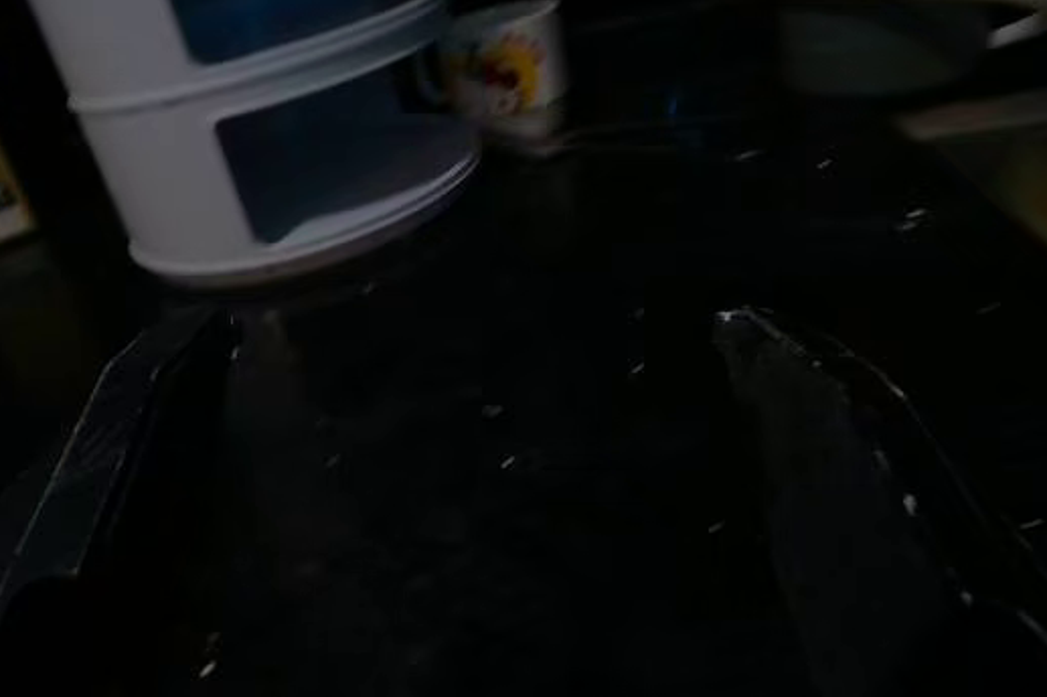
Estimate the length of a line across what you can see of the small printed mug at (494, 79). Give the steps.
Actual span ~ 7.8 cm
Endpoints: (448, 86), (566, 70)
Span in the image = sqrt((566 - 448)**2 + (86 - 70)**2) = 119 px
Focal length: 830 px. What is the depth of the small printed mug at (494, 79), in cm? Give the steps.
Depth = focal length * actual span / span in the image = 830 * 7.8 / 119 = 54.4 cm
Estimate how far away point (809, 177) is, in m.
0.40
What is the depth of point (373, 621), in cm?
22.4
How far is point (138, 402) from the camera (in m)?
0.08
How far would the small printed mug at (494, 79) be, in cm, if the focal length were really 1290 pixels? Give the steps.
Depth = focal length * actual span / span in the image = 1290 * 7.8 / 119 = 84.6 cm
